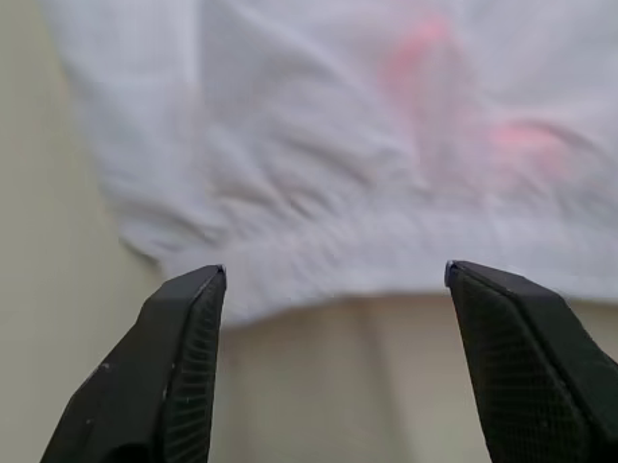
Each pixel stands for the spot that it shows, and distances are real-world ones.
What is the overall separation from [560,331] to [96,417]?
0.059 meters

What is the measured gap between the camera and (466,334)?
0.318ft

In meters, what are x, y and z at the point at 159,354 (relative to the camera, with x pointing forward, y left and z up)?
(0.067, 0.019, -0.016)

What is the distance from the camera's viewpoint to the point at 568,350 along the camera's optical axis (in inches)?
2.65

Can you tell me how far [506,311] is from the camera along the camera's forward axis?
3.05 inches

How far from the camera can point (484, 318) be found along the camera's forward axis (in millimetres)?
86

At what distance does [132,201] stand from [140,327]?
8.9cm

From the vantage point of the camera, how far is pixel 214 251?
0.485 ft

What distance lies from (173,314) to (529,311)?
50 mm

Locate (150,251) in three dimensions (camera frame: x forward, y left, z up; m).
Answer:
(0.152, 0.046, -0.006)

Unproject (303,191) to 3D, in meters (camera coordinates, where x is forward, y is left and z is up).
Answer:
(0.146, 0.002, 0.011)

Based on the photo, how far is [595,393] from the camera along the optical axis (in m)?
0.062

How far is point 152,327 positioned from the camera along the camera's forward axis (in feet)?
0.235

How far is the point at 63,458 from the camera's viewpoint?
0.056 meters

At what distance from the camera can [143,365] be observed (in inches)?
2.57
